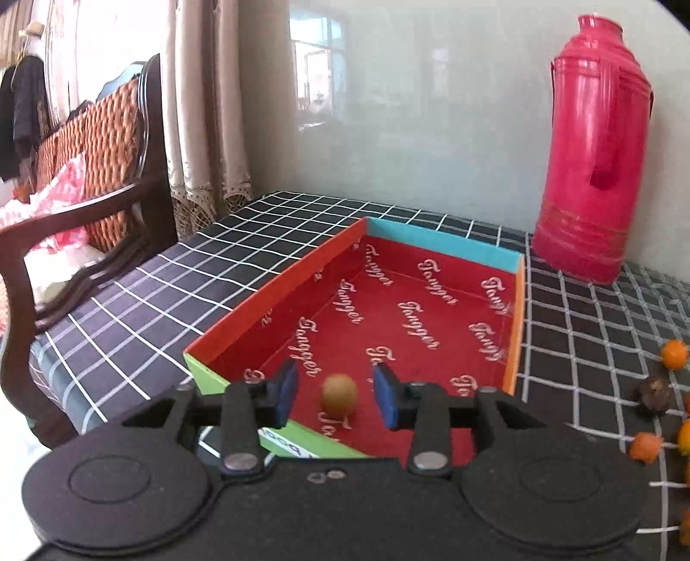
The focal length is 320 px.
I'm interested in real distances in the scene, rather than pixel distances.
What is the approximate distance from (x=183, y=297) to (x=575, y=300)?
42.4cm

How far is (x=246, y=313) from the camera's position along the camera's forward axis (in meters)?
0.199

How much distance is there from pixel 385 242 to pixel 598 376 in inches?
9.56

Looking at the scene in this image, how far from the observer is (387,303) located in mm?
286

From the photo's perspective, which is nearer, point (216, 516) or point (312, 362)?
point (216, 516)

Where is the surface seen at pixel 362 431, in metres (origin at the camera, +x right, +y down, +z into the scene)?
(0.016, 0.083, 0.179)

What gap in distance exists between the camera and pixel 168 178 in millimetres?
628

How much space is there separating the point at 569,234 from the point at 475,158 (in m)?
0.205

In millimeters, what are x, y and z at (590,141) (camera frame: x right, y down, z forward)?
(280, -167, 241)

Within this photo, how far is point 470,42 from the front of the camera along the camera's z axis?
0.351 m

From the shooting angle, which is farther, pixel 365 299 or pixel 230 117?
pixel 230 117

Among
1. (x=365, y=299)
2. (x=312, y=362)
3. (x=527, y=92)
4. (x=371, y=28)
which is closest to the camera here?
(x=312, y=362)

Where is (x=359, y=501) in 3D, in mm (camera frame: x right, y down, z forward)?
(4, 38, 49)

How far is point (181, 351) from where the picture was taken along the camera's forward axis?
0.238 meters

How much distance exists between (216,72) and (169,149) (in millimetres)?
180

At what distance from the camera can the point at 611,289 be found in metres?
0.295

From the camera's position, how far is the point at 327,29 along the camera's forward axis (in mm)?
439

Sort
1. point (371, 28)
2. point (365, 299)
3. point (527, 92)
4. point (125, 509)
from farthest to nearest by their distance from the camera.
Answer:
point (371, 28)
point (527, 92)
point (365, 299)
point (125, 509)

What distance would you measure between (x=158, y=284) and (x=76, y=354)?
12.9 centimetres

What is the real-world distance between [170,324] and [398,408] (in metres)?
0.246

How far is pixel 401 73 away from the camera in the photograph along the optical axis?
0.431 m

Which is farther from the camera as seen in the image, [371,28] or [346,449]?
[371,28]

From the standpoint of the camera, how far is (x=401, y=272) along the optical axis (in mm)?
326
